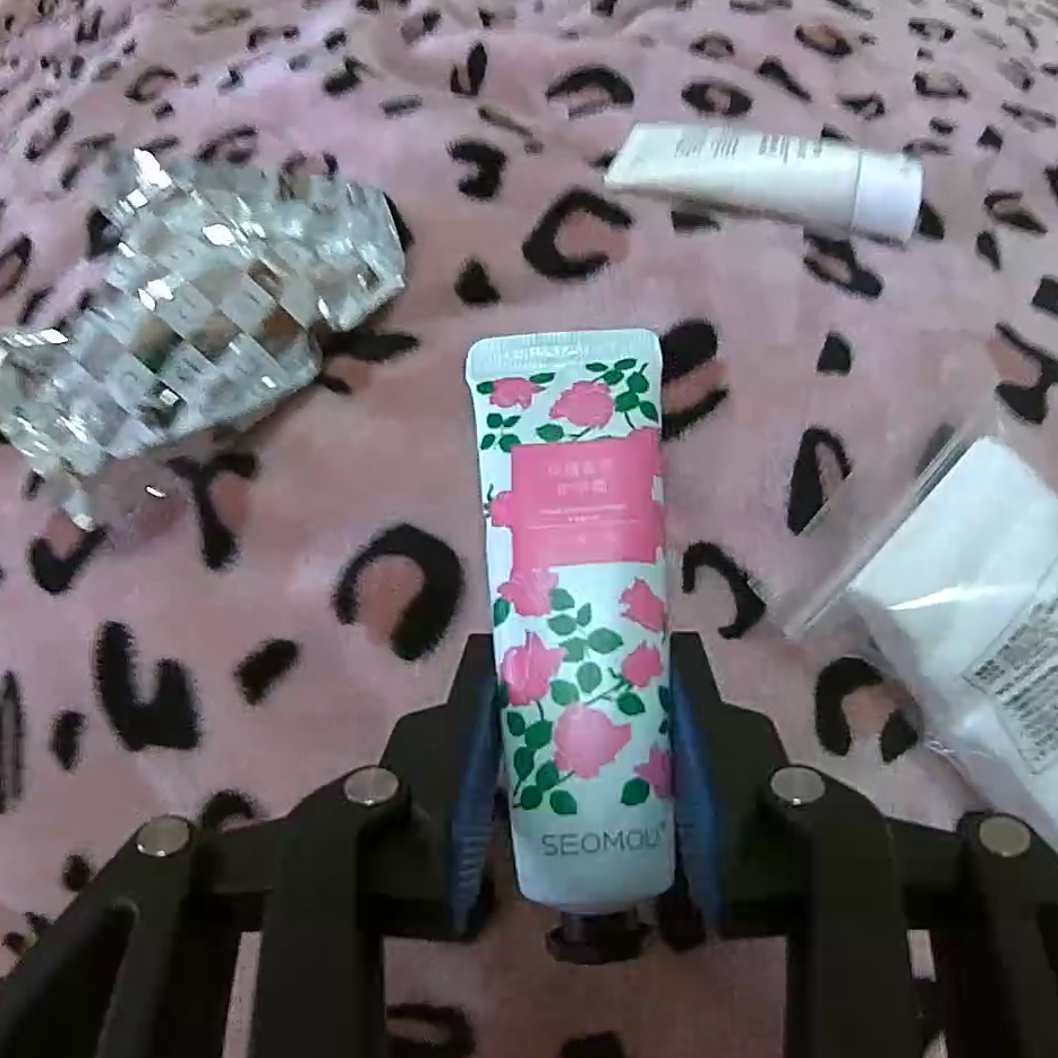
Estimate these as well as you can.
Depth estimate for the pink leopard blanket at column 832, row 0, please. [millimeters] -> The camera is 320 millimeters from the pink leopard blanket at column 832, row 0.
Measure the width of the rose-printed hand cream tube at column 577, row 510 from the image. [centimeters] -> 2.8 centimeters or so.
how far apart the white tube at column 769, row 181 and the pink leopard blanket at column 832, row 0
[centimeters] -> Best guess: 23.1 centimeters.
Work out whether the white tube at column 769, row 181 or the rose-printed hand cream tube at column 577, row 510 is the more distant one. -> That's the white tube.
